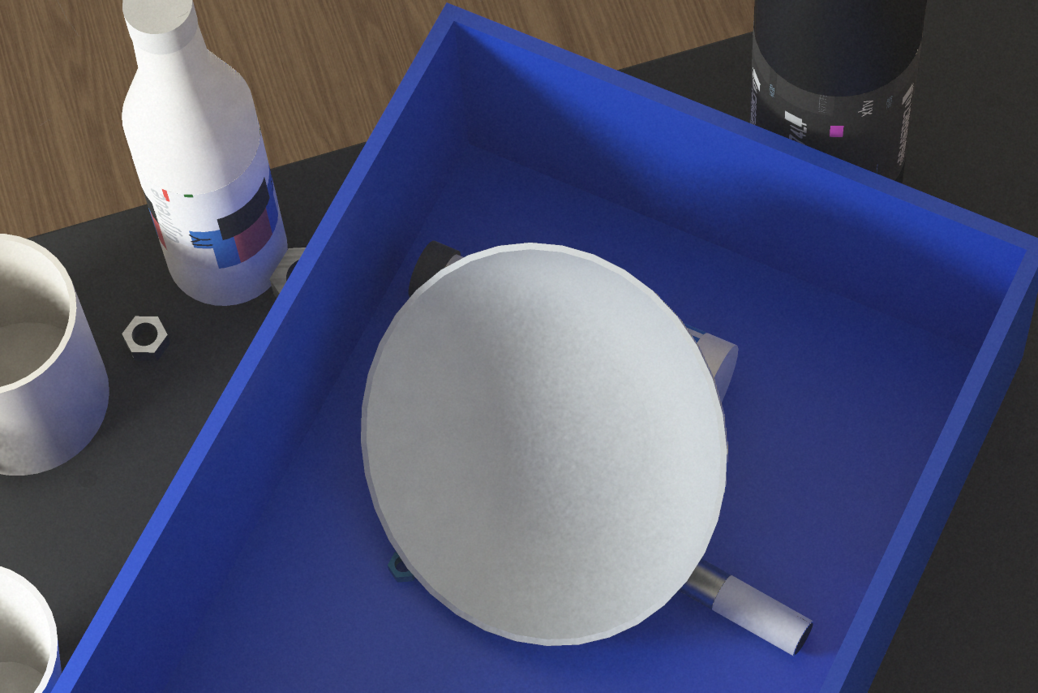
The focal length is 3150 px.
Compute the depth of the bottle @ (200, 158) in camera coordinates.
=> Approx. 4.6 ft
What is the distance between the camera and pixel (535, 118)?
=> Approx. 5.0 ft
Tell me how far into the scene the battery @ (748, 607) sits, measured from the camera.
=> Approx. 4.7 ft
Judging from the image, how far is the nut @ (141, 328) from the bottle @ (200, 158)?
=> Approx. 0.5 ft
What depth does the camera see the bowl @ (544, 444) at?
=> Approx. 4.8 ft
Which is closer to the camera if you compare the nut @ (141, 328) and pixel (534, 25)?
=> The nut @ (141, 328)
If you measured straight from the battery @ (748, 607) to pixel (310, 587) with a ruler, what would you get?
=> Approx. 0.7 ft
